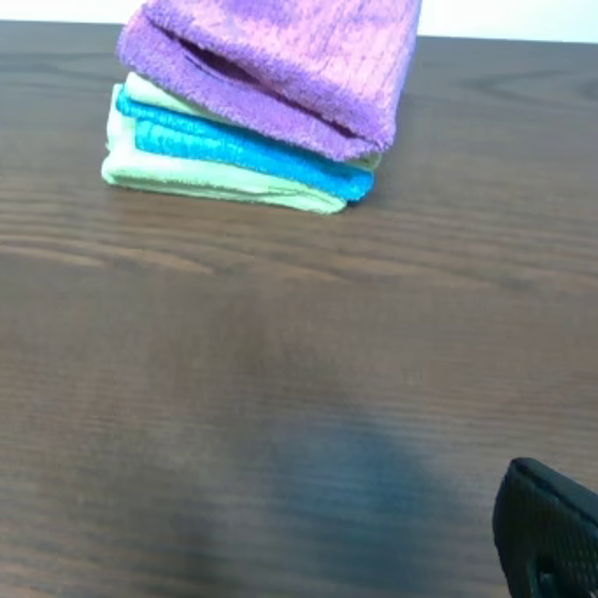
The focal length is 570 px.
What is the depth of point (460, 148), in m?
0.414
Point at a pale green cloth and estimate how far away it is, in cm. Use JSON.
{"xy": [134, 169], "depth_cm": 34.8}
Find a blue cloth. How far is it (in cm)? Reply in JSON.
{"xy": [174, 134], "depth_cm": 33.7}
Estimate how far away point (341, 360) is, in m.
0.280
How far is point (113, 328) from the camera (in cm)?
29.3
